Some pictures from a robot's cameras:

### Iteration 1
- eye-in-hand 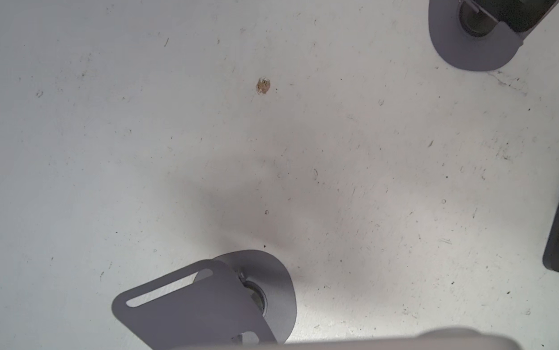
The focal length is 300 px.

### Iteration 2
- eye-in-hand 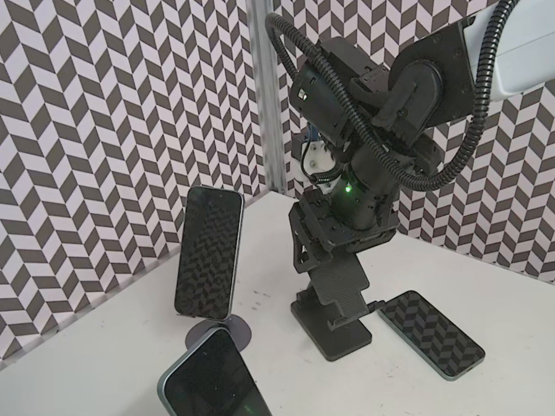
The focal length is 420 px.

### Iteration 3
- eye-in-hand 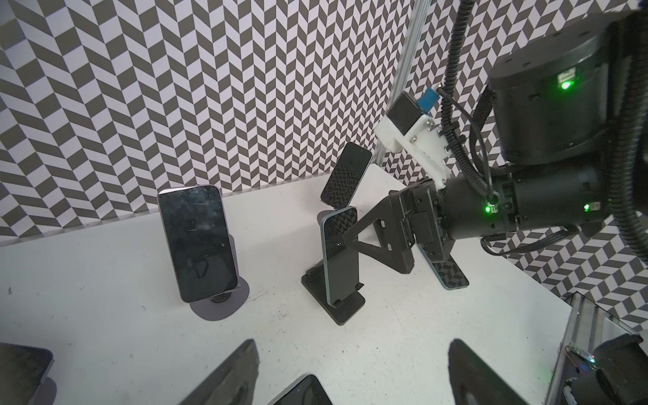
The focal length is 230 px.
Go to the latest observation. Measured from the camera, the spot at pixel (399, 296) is 46.3 cm away.
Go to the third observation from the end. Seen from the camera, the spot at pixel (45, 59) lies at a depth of 27.9 cm.
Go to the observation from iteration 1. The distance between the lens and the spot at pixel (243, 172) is 25.8 cm.
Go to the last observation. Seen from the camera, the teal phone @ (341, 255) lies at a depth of 36.4 cm.
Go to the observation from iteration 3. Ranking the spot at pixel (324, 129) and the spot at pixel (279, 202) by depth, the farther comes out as the spot at pixel (324, 129).
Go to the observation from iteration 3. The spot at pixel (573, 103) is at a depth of 13.2 cm.
